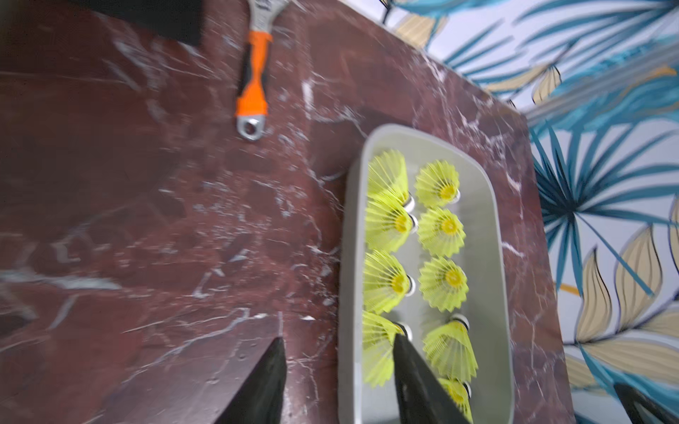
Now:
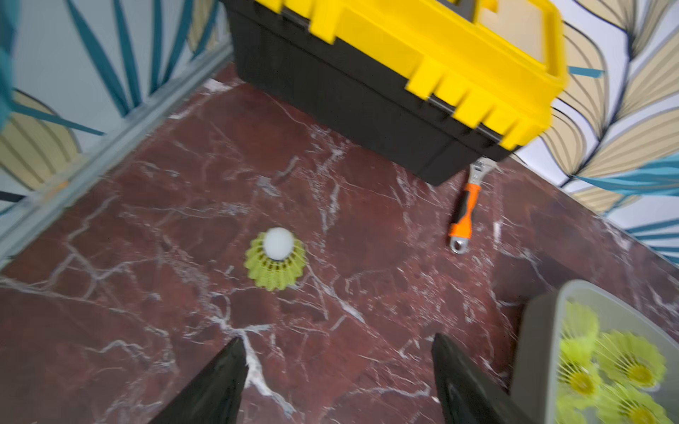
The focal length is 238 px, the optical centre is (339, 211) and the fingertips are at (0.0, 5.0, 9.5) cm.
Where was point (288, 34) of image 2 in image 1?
out of view
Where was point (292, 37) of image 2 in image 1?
out of view
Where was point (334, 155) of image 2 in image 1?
out of view
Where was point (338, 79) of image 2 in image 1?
out of view
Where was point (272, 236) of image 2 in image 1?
out of view
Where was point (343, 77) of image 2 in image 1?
out of view
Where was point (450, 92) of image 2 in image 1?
out of view
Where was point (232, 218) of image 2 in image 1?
out of view
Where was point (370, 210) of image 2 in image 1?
[69, 112]
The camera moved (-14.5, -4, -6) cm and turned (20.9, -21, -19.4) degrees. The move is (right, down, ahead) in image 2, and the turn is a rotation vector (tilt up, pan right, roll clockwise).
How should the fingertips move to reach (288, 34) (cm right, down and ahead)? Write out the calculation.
In image 1: out of view, so can't triangulate
Depth by eye ≈ 23.5 cm
Right of the camera ≈ -5.0 cm
Down from the camera ≈ -16.4 cm
Offset = (right, down, depth) - fingertips = (-5.0, -16.4, 23.5) - (0.0, 5.0, 9.5) = (-5.0, -21.4, 14.0) cm
Is that point where the fingertips would close? no
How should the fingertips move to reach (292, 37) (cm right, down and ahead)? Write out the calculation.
In image 1: out of view, so can't triangulate
Depth by eye ≈ 23.7 cm
Right of the camera ≈ -4.6 cm
Down from the camera ≈ -16.2 cm
Offset = (right, down, depth) - fingertips = (-4.6, -16.2, 23.7) - (0.0, 5.0, 9.5) = (-4.6, -21.2, 14.2) cm
Is that point where the fingertips would close? no
